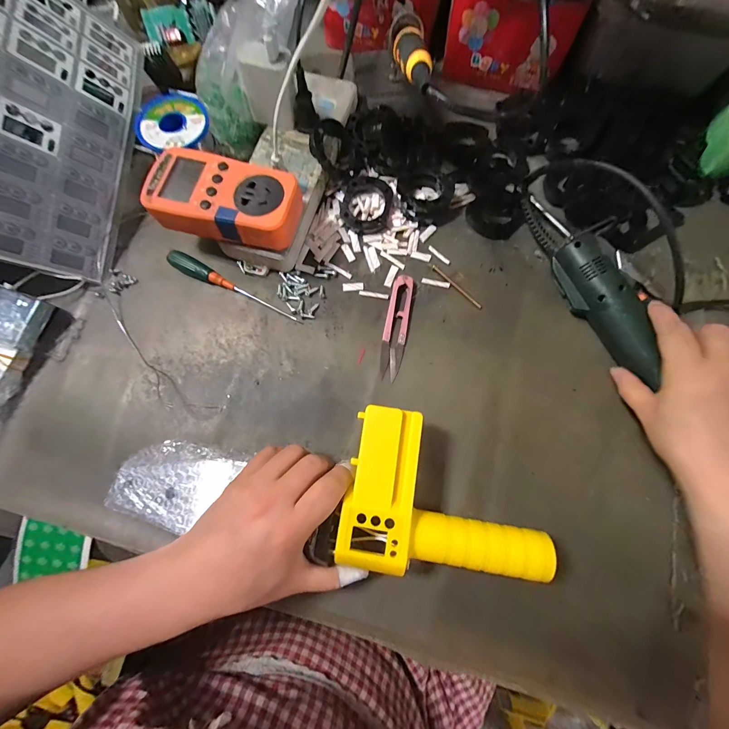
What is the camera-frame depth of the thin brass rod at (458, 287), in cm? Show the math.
Edge pixels: (431, 265), (481, 309)
Physical size across the line of sight ~ 6.6 cm
Size in pixels = sqrt((481 - 431)**2 + (309 - 265)**2) = 67 px
Focal length ~ 330 px
Depth = focal length * physical size / size in pixels = 330 * 6.6 / 67 = 32.5 cm
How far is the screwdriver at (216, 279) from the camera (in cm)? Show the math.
Edge pixels: (167, 255), (299, 321)
Physical size across the line of sight ~ 14.3 cm
Size in pixels = sqrt((299 - 167)**2 + (321 - 255)**2) = 148 px
Depth = focal length * physical size / size in pixels = 330 * 14.3 / 148 = 31.9 cm
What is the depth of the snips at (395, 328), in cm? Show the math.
Edge pixels: (409, 276), (390, 382)
Physical size across the line of sight ~ 10.3 cm
Size in pixels = sqrt((409 - 390)**2 + (382 - 276)**2) = 108 px
Depth = focal length * physical size / size in pixels = 330 * 10.3 / 108 = 31.5 cm
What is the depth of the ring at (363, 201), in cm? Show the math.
Edge pixels: (366, 175), (366, 235)
Physical size across the line of sight ~ 6.2 cm
Size in pixels = 235 - 175 = 60 px
Depth = focal length * physical size / size in pixels = 330 * 6.2 / 60 = 34.1 cm
